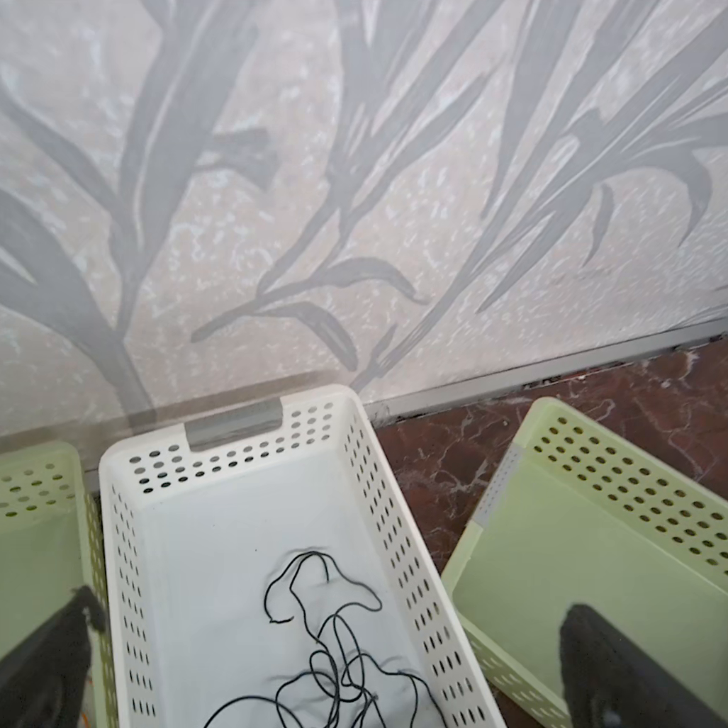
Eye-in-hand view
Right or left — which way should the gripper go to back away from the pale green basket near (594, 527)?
left

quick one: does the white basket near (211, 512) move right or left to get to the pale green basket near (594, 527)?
right

